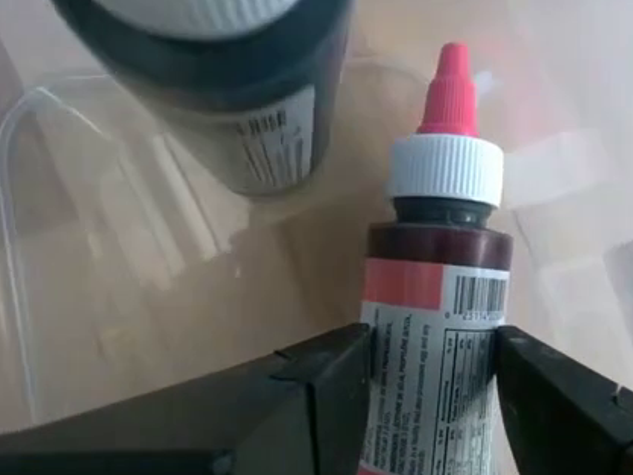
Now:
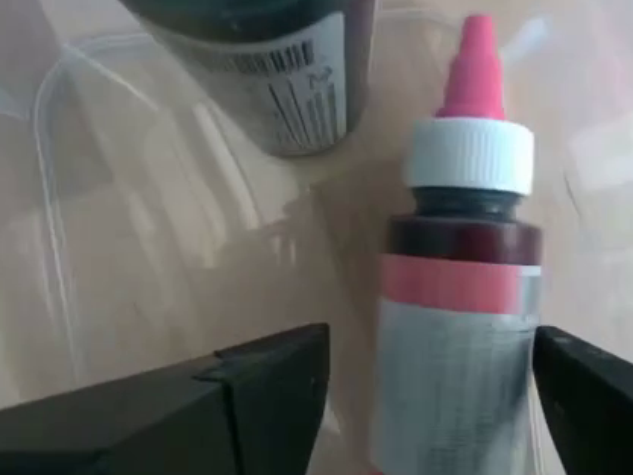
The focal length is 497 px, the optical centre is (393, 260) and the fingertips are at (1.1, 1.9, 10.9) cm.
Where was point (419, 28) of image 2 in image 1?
[378, 74]
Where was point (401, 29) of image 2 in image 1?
[362, 75]
